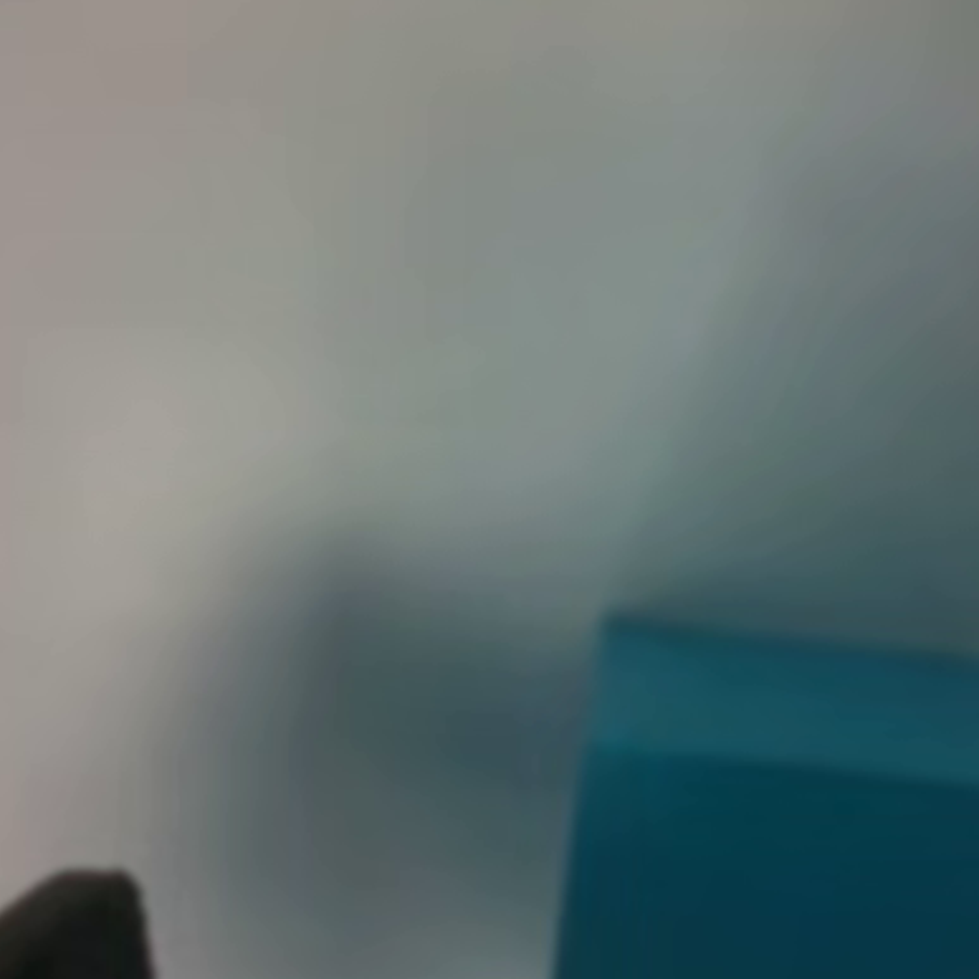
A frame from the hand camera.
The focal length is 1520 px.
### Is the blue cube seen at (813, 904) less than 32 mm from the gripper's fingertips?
yes

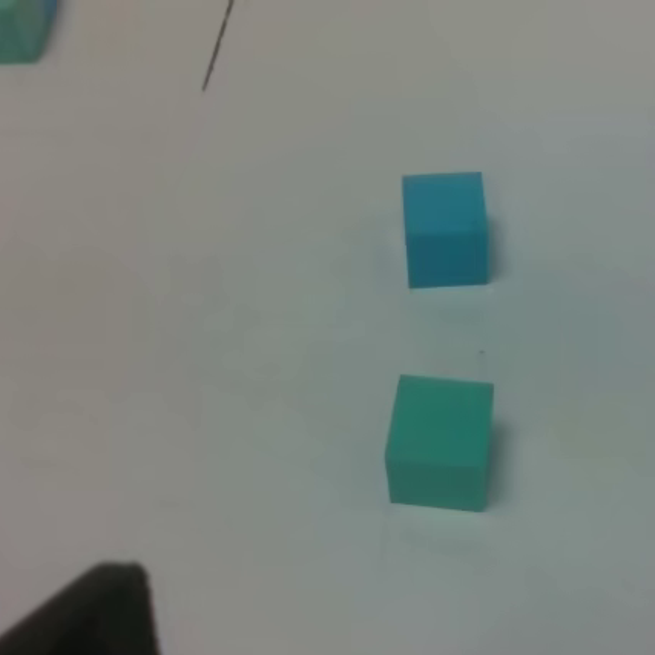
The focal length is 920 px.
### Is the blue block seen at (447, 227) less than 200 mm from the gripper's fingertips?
no

